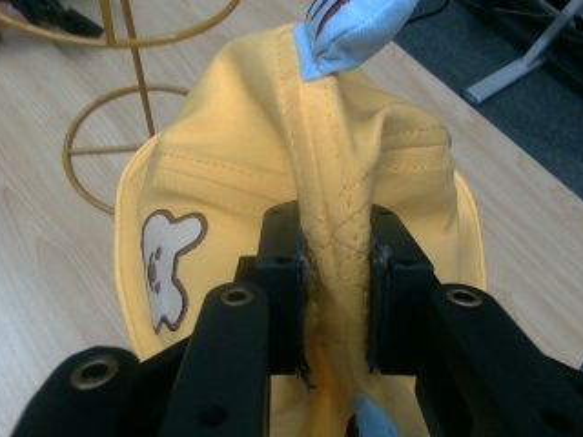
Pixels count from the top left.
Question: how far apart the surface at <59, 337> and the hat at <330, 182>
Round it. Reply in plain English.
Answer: Around 11 in, point to point.

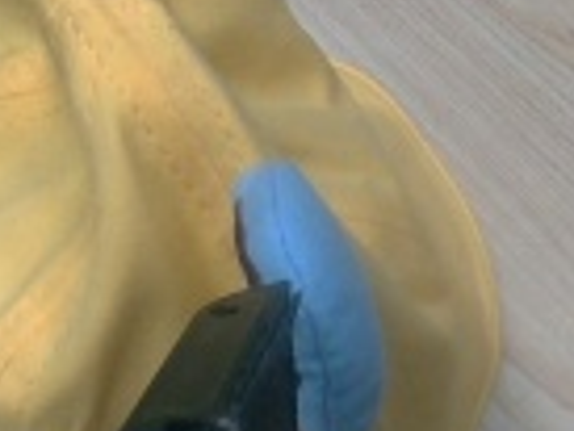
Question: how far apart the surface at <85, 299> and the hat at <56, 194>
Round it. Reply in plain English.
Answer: Around 1 in, point to point.

